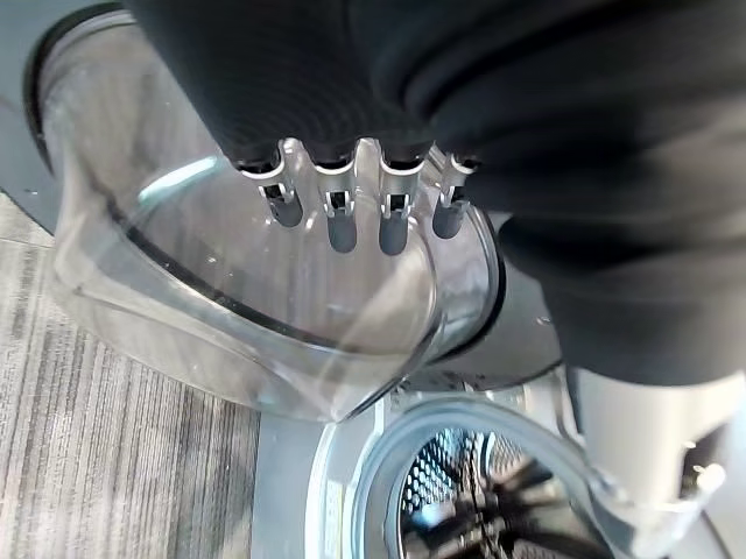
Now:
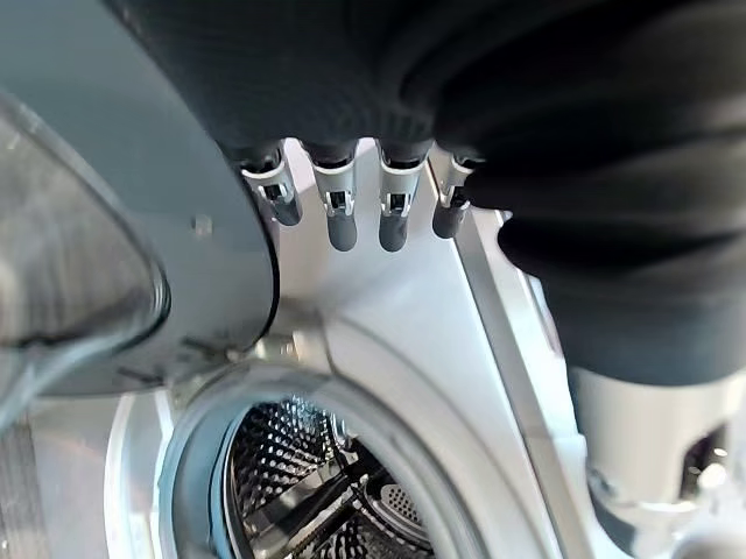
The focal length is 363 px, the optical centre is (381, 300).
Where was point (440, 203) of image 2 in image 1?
on the gripper
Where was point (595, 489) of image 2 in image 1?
on the gripper
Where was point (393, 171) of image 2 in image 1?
on the gripper
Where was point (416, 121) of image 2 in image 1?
on the gripper
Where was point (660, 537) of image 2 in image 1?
on the gripper
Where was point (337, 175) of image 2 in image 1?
on the gripper
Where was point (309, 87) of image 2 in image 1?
on the gripper
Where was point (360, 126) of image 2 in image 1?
on the gripper
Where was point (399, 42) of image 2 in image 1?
on the gripper
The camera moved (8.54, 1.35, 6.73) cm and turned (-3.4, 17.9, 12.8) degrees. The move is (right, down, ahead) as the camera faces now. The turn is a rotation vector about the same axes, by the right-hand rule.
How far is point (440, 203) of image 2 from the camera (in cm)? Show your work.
Match in image 1: it moves with the camera, so can't triangulate
Depth by eye ≈ 16.8 cm
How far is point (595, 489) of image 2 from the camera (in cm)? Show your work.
Match in image 1: it moves with the camera, so can't triangulate
Depth by eye ≈ 9.7 cm
